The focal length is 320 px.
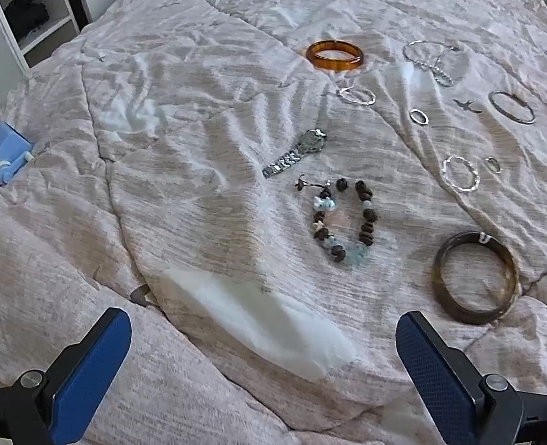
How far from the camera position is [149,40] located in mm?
467

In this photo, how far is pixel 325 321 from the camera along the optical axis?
19.4 centimetres

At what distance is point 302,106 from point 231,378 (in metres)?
0.26

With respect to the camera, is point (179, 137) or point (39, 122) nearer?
point (179, 137)

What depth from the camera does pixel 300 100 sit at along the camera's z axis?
316mm

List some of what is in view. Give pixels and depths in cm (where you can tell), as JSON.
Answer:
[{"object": "metal watch", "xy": [295, 158], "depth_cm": 28.4}, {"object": "beaded bracelet", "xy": [343, 219]}, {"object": "amber bangle", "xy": [334, 55]}, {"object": "dark brown bangle", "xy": [476, 276]}]

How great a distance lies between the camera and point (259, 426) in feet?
0.49

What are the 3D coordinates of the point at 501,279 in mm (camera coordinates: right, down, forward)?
(180, 45, 207)

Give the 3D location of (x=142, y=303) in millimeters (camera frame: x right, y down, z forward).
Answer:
(-94, 59, 216)

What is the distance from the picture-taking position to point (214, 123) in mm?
308

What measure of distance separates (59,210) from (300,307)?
0.25m

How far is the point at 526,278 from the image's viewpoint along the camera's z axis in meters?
0.21

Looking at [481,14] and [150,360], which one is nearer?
[150,360]

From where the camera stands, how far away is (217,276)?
224 mm

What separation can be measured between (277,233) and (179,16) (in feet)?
1.81

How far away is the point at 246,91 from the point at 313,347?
0.26 metres

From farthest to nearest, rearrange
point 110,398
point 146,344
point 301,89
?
point 301,89 > point 146,344 > point 110,398

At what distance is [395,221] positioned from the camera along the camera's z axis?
0.808ft
